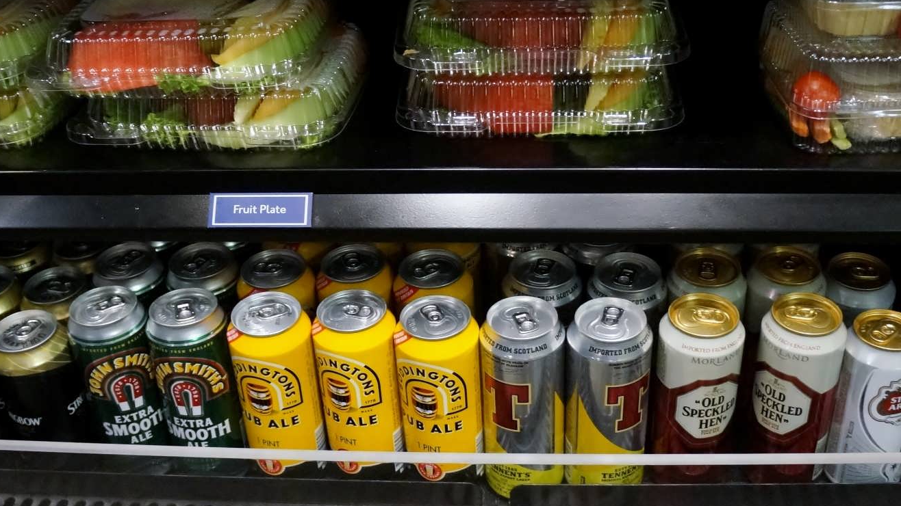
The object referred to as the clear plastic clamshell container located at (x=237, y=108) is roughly ten inches long.
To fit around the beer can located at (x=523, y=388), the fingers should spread three inches.
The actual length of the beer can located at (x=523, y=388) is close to six inches.
